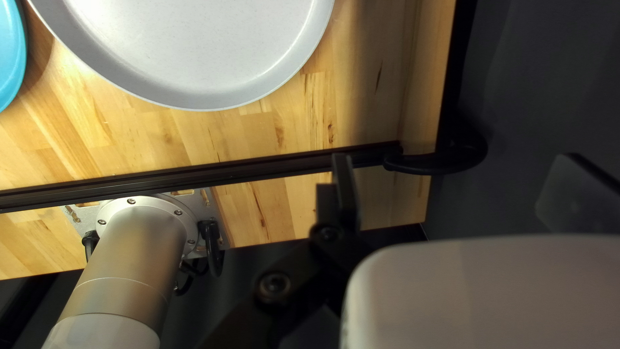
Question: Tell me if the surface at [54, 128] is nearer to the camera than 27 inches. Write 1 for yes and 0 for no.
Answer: 1

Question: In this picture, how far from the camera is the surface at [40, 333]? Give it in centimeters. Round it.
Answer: 68 centimeters

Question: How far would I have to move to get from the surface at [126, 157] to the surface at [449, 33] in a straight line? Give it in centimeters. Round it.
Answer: 37 centimeters

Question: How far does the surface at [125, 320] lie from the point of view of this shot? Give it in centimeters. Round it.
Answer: 31 centimeters

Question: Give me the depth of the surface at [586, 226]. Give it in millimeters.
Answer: 121 millimeters

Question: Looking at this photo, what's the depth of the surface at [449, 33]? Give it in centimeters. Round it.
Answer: 34 centimeters

